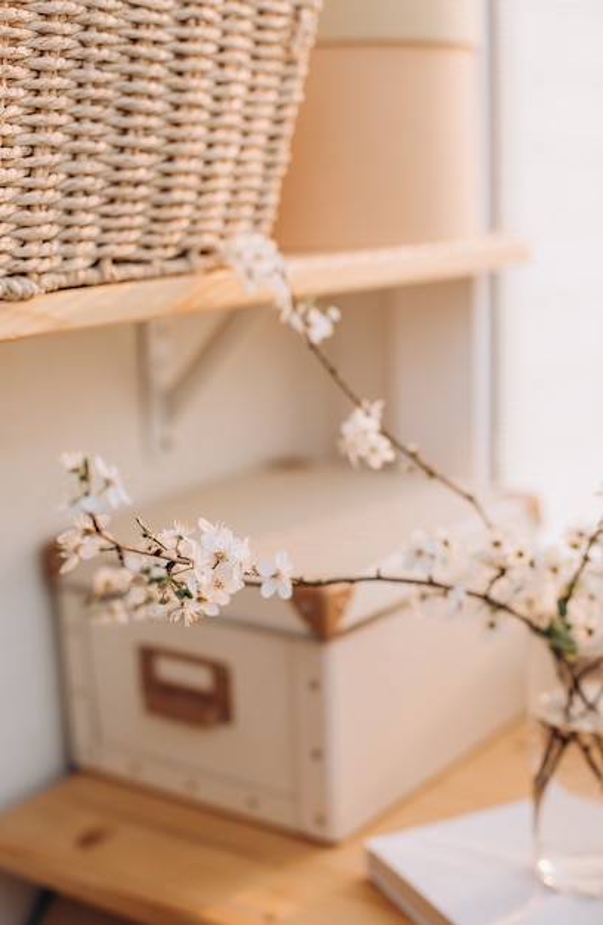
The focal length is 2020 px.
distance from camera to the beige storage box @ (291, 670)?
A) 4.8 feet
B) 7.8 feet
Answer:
A
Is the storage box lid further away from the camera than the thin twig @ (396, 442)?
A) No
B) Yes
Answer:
B
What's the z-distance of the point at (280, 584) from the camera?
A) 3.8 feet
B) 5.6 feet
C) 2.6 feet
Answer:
A
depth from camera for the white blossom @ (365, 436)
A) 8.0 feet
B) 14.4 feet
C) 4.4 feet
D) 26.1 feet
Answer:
C
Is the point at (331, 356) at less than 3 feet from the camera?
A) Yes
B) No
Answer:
B
